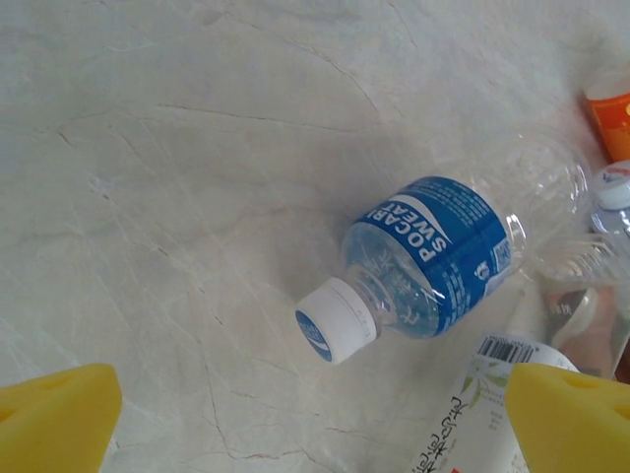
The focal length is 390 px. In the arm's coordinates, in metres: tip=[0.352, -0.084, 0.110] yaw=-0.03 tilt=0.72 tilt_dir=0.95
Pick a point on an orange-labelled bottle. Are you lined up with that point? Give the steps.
Orange-labelled bottle: pixel (611, 118)
Going straight down, the gripper lands at: (222, 339)
Offset right in the picture ≈ 0.263 m
Offset up in the picture ≈ 0.138 m
Picture right, in the arm's axes = (cos(yaw), sin(yaw)) = (cos(-0.03), sin(-0.03)) = (1.000, -0.030)
Picture up, in the arm's axes = (-sin(yaw), cos(yaw)) = (0.030, 1.000)
Move = offset right · picture right + offset up · picture up = 0.263 · (1.000, -0.030) + 0.138 · (0.030, 1.000) = (0.267, 0.130) m
Target = tip + move = (0.352, -0.084) + (0.267, 0.130) = (0.619, 0.046) m
Length of the move = √(0.267² + 0.130²) = 0.297 m
Lined up (within 0.02 m)? 0.297 ≥ 0.02, so no
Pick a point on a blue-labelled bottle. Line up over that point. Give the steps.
Blue-labelled bottle: pixel (433, 256)
Going straight down, the gripper lands at: (222, 339)
Offset right in the picture ≈ 0.064 m
Offset up in the picture ≈ 0.034 m
Picture right, in the arm's axes = (cos(yaw), sin(yaw)) = (cos(-0.03), sin(-0.03)) = (1.000, -0.030)
Picture up, in the arm's axes = (-sin(yaw), cos(yaw)) = (0.030, 1.000)
Move = offset right · picture right + offset up · picture up = 0.064 · (1.000, -0.030) + 0.034 · (0.030, 1.000) = (0.065, 0.032) m
Target = tip + move = (0.352, -0.084) + (0.065, 0.032) = (0.417, -0.052) m
Length of the move = √(0.065² + 0.032²) = 0.072 m
Already lined up (within 0.02 m)? 0.072 ≥ 0.02, so no
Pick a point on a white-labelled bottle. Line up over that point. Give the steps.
White-labelled bottle: pixel (472, 414)
Going straight down, the gripper lands at: (222, 339)
Offset right in the picture ≈ 0.097 m
Offset up in the picture ≈ -0.033 m
Picture right, in the arm's axes = (cos(yaw), sin(yaw)) = (cos(-0.03), sin(-0.03)) = (1.000, -0.030)
Picture up, in the arm's axes = (-sin(yaw), cos(yaw)) = (0.030, 1.000)
Move = offset right · picture right + offset up · picture up = 0.097 · (1.000, -0.030) + (-0.033) · (0.030, 1.000) = (0.096, -0.036) m
Target = tip + move = (0.352, -0.084) + (0.096, -0.036) = (0.448, -0.120) m
Length of the move = √(0.096² + (-0.036)²) = 0.103 m
Already lined up (within 0.02 m)? 0.103 ≥ 0.02, so no
